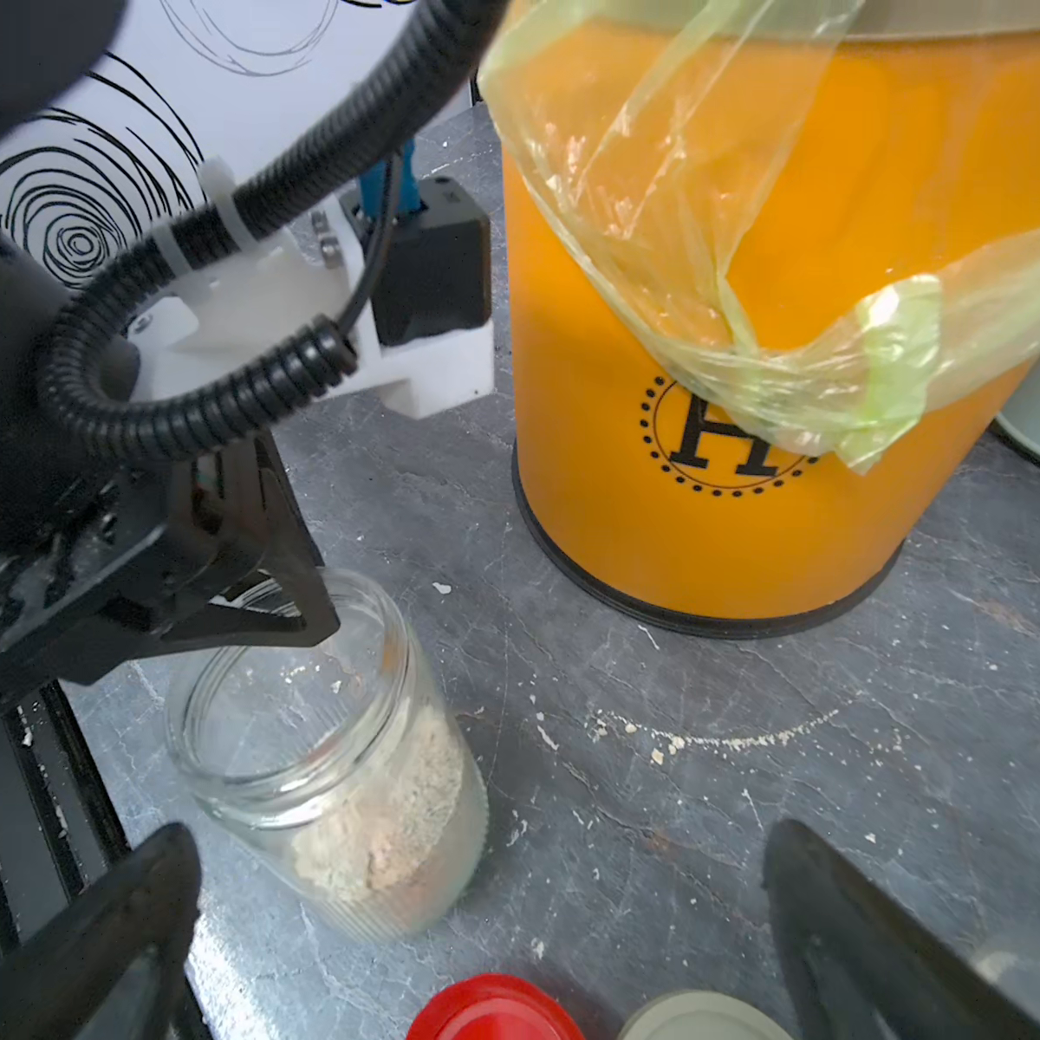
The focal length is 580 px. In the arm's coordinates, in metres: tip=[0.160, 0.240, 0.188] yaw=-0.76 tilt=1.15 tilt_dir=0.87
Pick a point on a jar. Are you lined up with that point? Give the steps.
Jar: at (383, 861)
Where the gripper would land if lowered straight down: (542, 954)
Offset right in the picture ≈ -0.047 m
Offset up in the picture ≈ 0.017 m
Picture right, in the arm's axes = (cos(yaw), sin(yaw)) = (cos(-0.76), sin(-0.76)) = (0.725, -0.689)
Picture up, in the arm's axes = (-sin(yaw), cos(yaw)) = (0.689, 0.725)
Move = offset right · picture right + offset up · picture up = -0.047 · (0.725, -0.689) + 0.017 · (0.689, 0.725) = (-0.022, 0.045) m
Target = tip + move = (0.160, 0.240) + (-0.022, 0.045) = (0.138, 0.285) m
Length of the move = √((-0.022)² + 0.045²) = 0.050 m
Lined up (within 0.02 m)? 0.050 ≥ 0.02, so no
